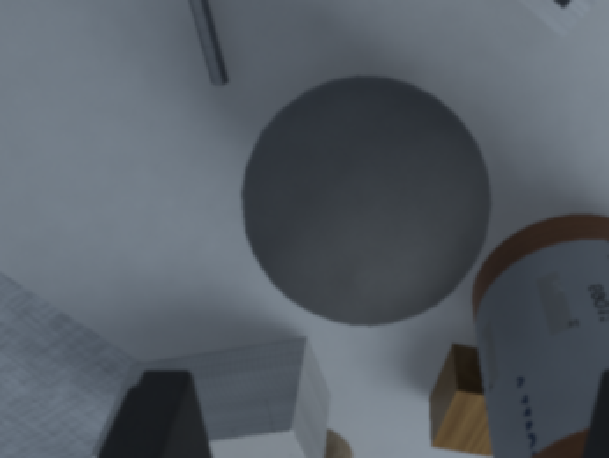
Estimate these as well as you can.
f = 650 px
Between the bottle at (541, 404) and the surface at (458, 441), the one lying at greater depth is the surface at (458, 441).
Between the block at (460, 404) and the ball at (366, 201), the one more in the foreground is the ball.
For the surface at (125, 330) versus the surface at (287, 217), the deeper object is the surface at (125, 330).
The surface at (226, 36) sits 19.2 cm from the camera.
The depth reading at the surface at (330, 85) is 16.3 cm.
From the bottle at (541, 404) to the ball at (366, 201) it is 7.0 cm.
